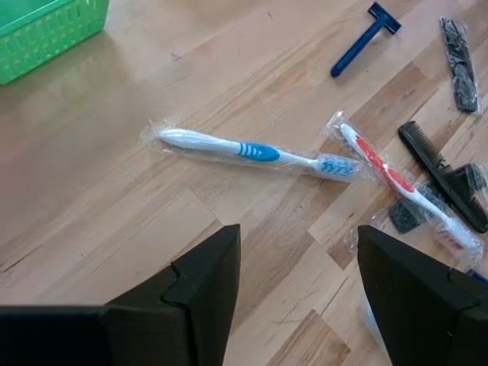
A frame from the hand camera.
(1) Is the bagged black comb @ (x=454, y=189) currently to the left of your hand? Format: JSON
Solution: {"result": false}
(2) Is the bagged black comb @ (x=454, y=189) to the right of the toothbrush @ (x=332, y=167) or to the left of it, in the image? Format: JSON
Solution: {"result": "right"}
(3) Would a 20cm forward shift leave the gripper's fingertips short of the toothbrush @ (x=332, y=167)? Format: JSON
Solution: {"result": false}
